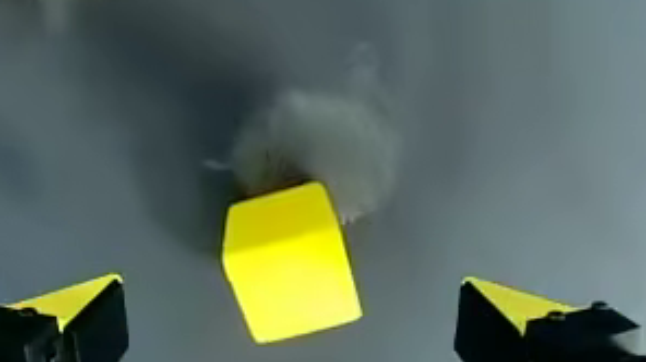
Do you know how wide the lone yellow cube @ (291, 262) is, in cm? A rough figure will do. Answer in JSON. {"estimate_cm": 3}
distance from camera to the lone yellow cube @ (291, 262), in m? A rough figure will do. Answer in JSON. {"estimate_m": 0.11}
